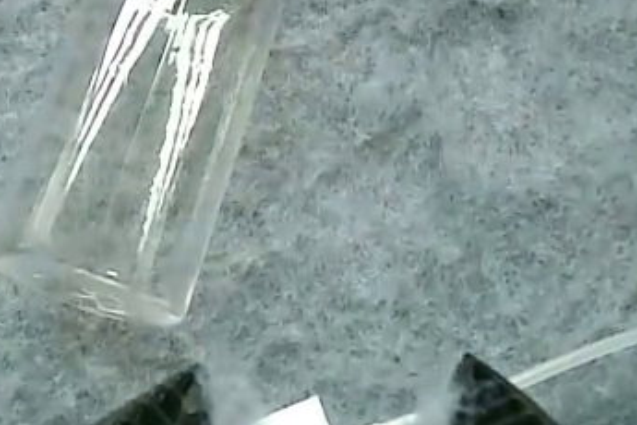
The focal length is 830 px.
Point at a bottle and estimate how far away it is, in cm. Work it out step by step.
Position in the image: (106, 218)
Endpoints: (69, 35), (253, 96)
Span in pixels = sqrt((253 - 69)^2 + (96 - 35)^2) = 194 px
Physical span ≈ 4.9 cm
Depth = focal length * physical span / span in pixels = 830 * 4.9 / 194 = 21.0 cm
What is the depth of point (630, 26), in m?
0.20
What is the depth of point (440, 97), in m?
0.20
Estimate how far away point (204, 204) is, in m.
0.19
